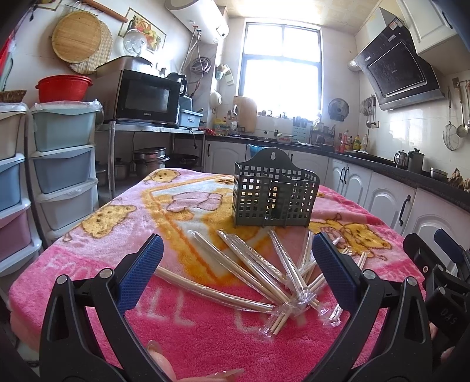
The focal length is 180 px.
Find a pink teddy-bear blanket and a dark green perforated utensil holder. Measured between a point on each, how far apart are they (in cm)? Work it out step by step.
Pink teddy-bear blanket: pixel (123, 235), depth: about 26.8 cm
Dark green perforated utensil holder: pixel (273, 194), depth: about 36.4 cm
Offset across the image: about 28.4 cm
Depth offset = 36.4 - 26.8 = 9.6 cm
Straight-line distance = sqrt(offset across the image^2 + depth offset^2) = sqrt(28.4^2 + 9.6^2) = 30.0 cm
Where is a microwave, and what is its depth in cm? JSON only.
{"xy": [144, 97], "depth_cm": 76.3}
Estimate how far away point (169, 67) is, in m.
1.443
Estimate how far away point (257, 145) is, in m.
1.670
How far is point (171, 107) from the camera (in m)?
0.927
